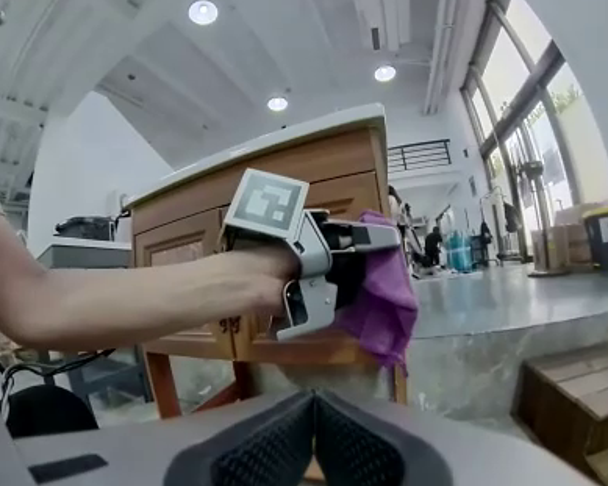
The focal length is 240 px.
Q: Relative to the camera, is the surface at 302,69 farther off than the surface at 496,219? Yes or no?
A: Yes
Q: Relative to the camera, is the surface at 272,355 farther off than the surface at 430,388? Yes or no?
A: No
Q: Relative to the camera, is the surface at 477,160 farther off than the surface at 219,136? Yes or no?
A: No
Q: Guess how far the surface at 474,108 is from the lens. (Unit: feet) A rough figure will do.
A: 15 feet
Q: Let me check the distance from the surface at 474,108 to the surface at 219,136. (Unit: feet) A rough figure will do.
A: 26 feet
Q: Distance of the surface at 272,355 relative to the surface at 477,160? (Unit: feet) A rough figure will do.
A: 21 feet
